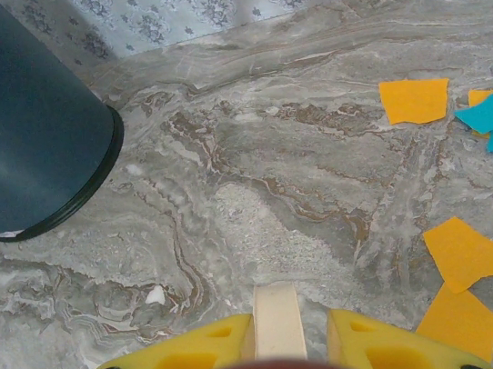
The scene depth at the brush handle is 98 mm.
The width across the paper scraps works out to 61 mm.
The range from the camera to the paper scraps is 354 mm.
The picture puts the bin at a depth of 383 mm.
